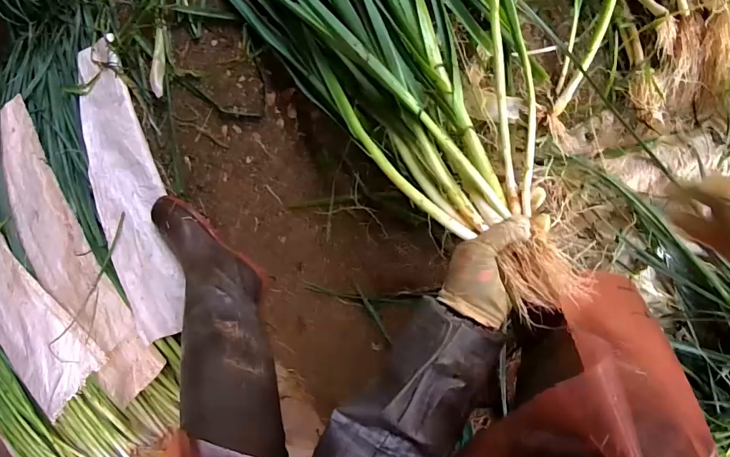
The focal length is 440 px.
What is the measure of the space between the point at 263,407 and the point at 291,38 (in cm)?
45.1

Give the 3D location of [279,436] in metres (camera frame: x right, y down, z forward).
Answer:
(-0.115, 0.249, 0.482)

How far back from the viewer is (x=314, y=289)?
2.238 ft

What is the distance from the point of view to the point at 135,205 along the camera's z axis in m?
0.693

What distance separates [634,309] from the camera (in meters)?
0.370

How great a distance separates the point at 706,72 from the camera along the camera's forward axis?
397mm

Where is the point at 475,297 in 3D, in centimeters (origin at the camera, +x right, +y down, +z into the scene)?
(9.5, 6.2, 38.0)

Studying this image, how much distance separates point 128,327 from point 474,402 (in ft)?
1.938

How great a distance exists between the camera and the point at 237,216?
2.218 ft

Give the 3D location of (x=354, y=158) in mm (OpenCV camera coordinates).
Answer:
(-14, -92, 584)

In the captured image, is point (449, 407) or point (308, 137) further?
point (308, 137)

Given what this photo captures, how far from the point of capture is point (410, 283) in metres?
0.636

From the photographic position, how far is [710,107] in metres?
0.417

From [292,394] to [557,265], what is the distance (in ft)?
1.804

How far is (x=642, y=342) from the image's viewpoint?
31.1 centimetres

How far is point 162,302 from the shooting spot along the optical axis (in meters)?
0.717

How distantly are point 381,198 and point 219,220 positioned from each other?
0.283 meters

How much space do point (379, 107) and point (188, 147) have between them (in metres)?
0.368

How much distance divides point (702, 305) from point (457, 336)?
433 mm

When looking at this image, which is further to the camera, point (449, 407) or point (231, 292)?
point (231, 292)
